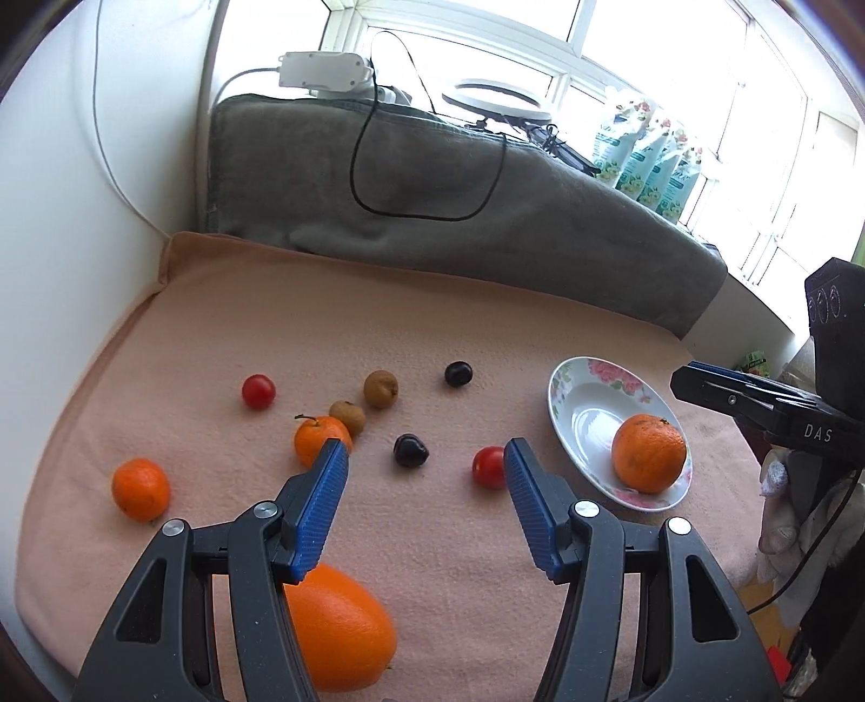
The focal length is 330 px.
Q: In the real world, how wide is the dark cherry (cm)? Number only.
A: 2.5
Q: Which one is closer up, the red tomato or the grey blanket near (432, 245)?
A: red tomato
